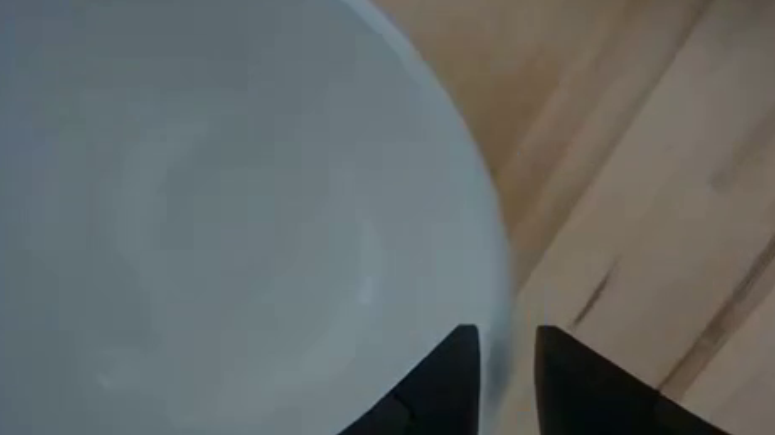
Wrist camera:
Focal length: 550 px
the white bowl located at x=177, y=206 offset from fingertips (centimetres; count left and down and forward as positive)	(10.2, -1.3, 7.1)
